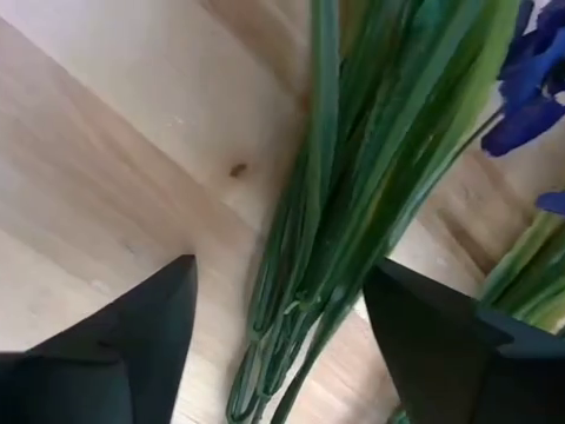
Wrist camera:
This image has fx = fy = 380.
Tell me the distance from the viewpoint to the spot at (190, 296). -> 3.6 inches.
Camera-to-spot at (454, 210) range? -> 4.4 inches.
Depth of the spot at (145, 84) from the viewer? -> 3.4 inches.
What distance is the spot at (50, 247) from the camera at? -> 3.8 inches.
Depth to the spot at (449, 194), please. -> 4.3 inches.
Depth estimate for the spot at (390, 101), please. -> 3.5 inches.
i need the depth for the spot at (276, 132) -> 3.8 inches.
